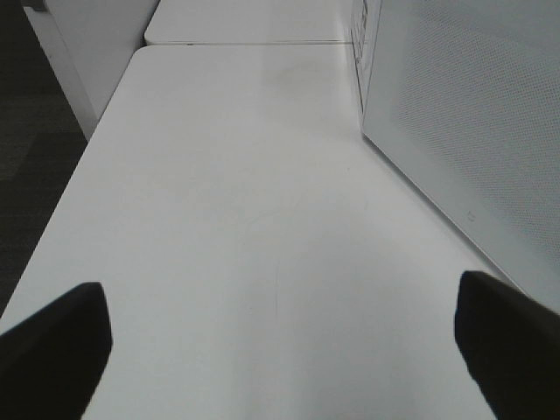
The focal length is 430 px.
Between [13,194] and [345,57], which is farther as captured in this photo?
[13,194]

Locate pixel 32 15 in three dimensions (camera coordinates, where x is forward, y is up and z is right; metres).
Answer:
(0.474, 0.191, -0.267)

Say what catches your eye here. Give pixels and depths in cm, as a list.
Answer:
- tabletop (263,220): 45.9 cm

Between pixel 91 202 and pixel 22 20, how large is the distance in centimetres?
238.8

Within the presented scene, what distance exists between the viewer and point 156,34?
734 mm

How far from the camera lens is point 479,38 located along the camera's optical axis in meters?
0.334

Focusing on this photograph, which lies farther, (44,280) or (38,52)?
(38,52)

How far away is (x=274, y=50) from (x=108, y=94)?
0.264 metres

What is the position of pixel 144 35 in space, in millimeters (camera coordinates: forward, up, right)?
(732, 262, -225)

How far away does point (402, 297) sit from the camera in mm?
393

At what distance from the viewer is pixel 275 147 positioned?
53.7 cm

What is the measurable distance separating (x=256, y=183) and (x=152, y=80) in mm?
270

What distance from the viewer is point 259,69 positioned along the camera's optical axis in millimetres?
658

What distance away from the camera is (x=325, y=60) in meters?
0.671

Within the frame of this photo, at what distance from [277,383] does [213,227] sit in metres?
0.172

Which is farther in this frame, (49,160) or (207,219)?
(49,160)

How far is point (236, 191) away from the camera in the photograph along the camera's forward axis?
1.601ft

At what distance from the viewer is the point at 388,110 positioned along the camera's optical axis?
472 mm
